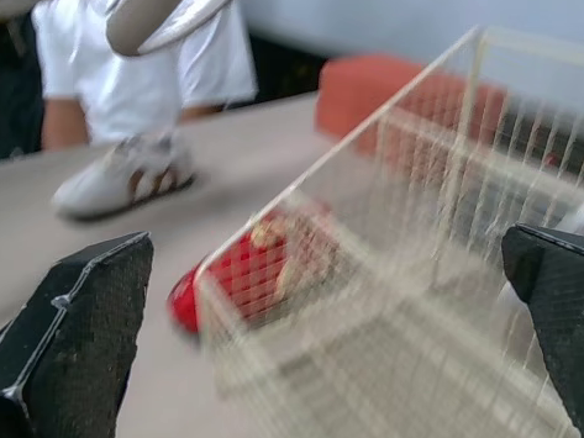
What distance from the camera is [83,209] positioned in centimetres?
49.3

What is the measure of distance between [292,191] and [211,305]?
0.081 m

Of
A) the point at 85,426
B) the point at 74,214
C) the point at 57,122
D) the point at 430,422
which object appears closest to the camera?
the point at 85,426

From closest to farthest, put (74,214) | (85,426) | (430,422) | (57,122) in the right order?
(85,426)
(430,422)
(74,214)
(57,122)

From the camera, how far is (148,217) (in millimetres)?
506

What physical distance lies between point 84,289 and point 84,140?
103.0 cm

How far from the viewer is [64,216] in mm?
508

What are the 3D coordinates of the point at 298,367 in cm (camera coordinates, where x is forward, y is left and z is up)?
(33.6, -0.4, -10.3)

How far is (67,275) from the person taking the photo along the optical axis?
71mm

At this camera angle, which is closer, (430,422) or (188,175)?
(430,422)

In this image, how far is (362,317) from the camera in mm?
369

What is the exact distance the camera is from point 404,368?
341mm

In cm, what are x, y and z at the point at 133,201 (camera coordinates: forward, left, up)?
(51.1, 17.1, 1.9)

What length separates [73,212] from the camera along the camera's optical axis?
1.631 ft

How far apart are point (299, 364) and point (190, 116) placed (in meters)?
0.683

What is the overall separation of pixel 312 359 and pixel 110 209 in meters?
0.282

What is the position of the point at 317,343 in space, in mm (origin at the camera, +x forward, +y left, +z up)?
(352, -18, -91)

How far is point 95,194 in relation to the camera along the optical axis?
49.1 cm

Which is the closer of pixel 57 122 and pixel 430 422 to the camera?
pixel 430 422

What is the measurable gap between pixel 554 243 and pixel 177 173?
0.478 metres

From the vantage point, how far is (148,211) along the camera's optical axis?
1.689 feet

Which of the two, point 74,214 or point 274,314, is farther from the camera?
point 74,214

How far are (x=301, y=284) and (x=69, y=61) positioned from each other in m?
0.801
